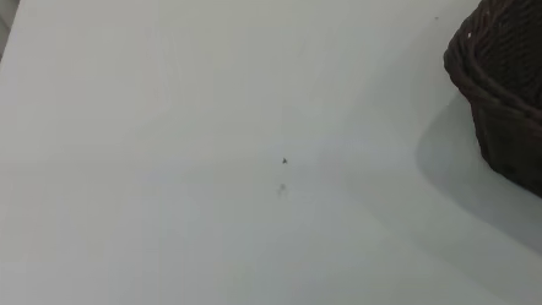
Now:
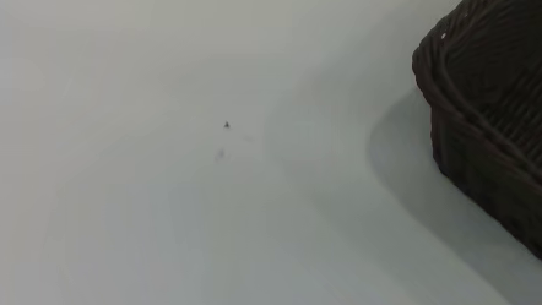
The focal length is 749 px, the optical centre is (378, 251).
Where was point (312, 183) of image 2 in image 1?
[370, 199]
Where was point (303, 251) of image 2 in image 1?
[372, 262]
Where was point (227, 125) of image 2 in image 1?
[284, 161]
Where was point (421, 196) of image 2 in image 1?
[476, 194]
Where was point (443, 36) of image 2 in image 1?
[469, 35]
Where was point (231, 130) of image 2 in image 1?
[287, 164]
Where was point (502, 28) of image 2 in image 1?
[525, 20]
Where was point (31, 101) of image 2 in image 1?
[109, 169]
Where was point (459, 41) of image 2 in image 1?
[484, 35]
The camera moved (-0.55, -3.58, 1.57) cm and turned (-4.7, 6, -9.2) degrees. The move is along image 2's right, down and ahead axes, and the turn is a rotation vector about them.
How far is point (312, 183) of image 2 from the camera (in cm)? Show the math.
Match in image 1: (370, 199)
Lens distortion: small
Without the rotation = (370, 199) rotated by (4.7, -6, 9.2) degrees = (305, 129)
Shift in y = 129 - 183 = -54 px
Pixels from centre = 129 - 251 = -122 px
Depth = (focal length * move down - pixels from centre * move ahead) / shift = (749 * (-3.58) - (-122) * 1.57) / (-54) = (-2681.42 - (-191.54)) / (-54) = -2489.88 / (-54) = 46.1 cm
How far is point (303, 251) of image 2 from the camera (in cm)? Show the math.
Match in image 1: (372, 262)
Lens distortion: small
Without the rotation = (372, 262) rotated by (4.7, -6, 9.2) degrees = (297, 193)
Shift in y = 193 - 251 = -58 px
Pixels from centre = 193 - 251 = -58 px
Depth = (focal length * move down - pixels from centre * move ahead) / shift = (749 * (-3.58) - (-58) * 1.57) / (-58) = (-2681.42 - (-91.06)) / (-58) = -2590.36 / (-58) = 44.7 cm
